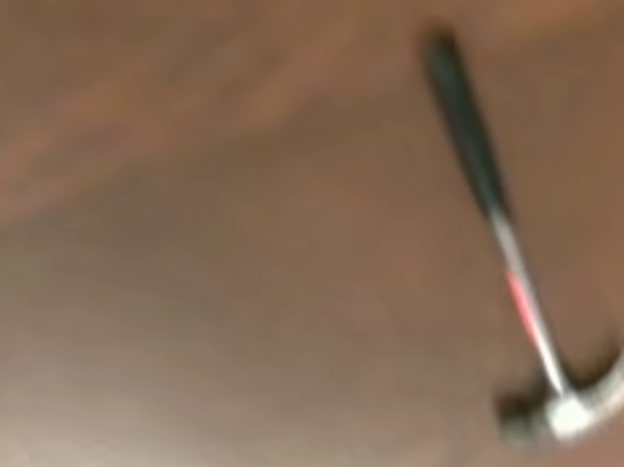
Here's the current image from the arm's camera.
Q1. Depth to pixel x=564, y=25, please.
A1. That's 37.8 cm.

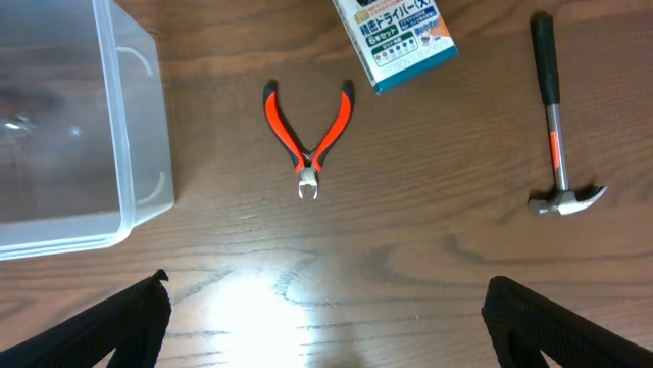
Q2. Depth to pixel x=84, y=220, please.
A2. That's 30.9 cm.

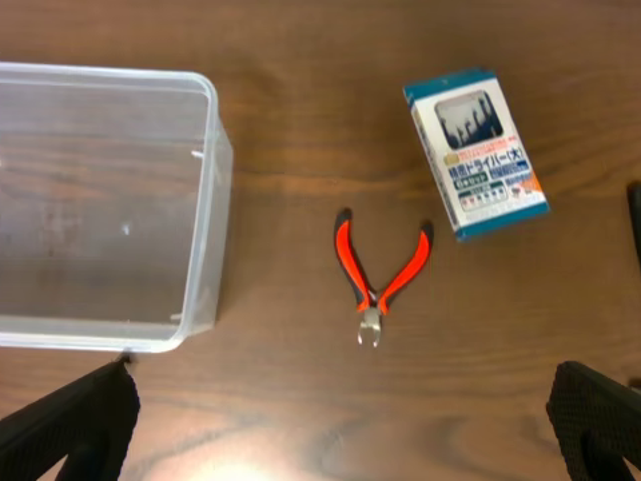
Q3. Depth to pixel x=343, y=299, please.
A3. That's 35.9 cm.

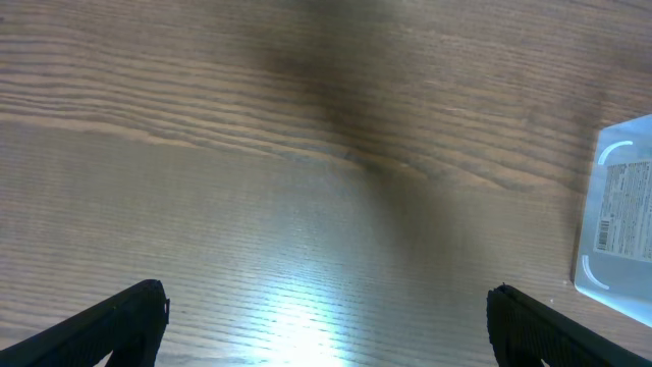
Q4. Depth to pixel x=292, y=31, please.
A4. That's 31.6 cm.

